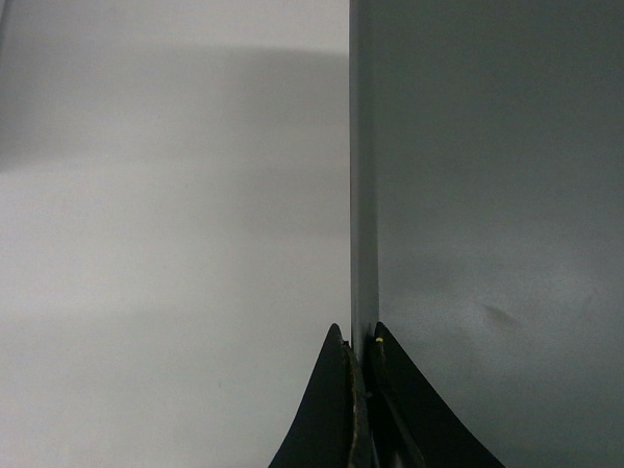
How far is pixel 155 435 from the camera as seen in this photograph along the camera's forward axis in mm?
200

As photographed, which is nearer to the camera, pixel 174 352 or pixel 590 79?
pixel 590 79

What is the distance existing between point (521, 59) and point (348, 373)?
11.1 centimetres

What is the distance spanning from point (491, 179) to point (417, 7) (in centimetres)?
6.1

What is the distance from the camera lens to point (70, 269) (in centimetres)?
22.6

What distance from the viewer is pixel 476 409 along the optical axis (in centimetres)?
10.0

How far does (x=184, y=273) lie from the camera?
230 millimetres

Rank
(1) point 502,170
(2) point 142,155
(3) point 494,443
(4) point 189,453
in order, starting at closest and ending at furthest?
(3) point 494,443 → (1) point 502,170 → (4) point 189,453 → (2) point 142,155

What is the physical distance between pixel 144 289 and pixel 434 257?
16.7 centimetres

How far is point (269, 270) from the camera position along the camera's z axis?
0.768 ft

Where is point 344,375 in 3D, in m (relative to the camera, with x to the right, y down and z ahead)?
(0.006, 0.027, 0.079)

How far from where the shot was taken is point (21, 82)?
0.851 feet

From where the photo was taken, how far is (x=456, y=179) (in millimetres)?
119

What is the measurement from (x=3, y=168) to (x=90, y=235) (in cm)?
6.7

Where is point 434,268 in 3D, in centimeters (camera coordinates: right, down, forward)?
(3.3, 0.9, 11.2)

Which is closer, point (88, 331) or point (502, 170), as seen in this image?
point (502, 170)

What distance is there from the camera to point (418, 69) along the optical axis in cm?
12.9

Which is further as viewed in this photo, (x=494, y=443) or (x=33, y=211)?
(x=33, y=211)

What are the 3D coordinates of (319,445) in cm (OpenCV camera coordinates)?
(0.1, 3.3, 6.4)

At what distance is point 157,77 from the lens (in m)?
0.278

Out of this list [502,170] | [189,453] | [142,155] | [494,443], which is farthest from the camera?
[142,155]

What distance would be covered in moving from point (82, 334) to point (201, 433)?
0.079m

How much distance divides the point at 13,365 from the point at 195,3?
0.848 feet
